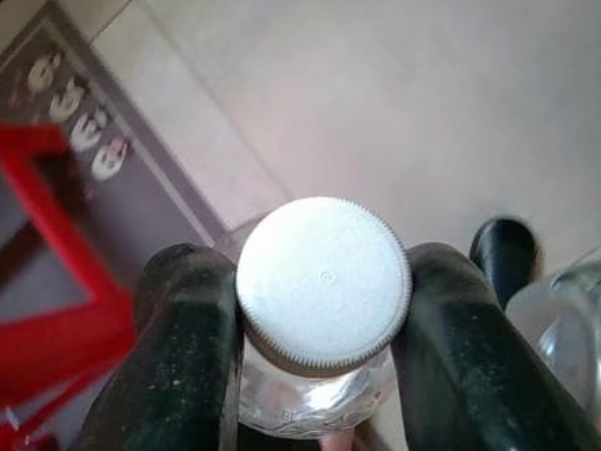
larger camera distance pixel (539, 192) or the bottle seen at (309, 393) = pixel (539, 192)
closer to camera (pixel (539, 319) vs pixel (589, 40)) = pixel (539, 319)
point-to-point distance the bottle seen at (309, 393)–pixel (229, 281) (cm) = 3.2
camera-to-pixel (229, 281) distance (cm) = 8.8
